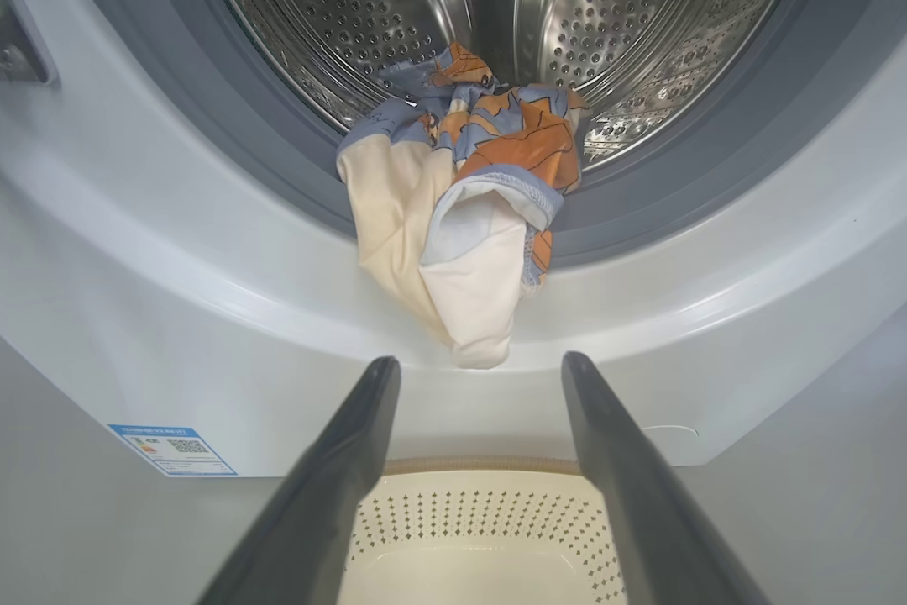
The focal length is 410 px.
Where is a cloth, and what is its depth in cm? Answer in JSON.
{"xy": [456, 162], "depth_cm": 23.2}
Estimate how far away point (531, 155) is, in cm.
23.3
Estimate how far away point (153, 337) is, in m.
0.236
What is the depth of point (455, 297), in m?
0.191
